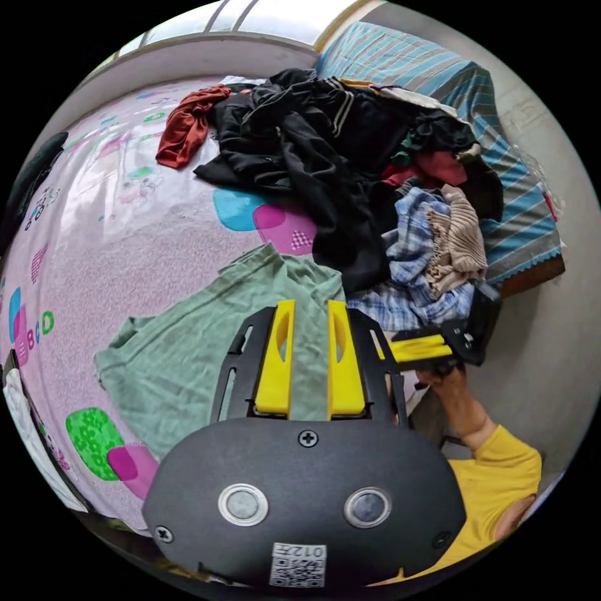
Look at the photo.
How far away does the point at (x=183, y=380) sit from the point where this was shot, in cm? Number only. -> 17.7
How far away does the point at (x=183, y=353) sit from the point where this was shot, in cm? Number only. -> 19.2
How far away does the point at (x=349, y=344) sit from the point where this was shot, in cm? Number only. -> 8.9
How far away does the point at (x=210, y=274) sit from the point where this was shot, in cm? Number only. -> 24.3
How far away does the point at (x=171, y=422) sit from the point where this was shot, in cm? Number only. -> 15.5
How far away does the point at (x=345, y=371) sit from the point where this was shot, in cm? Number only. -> 7.5
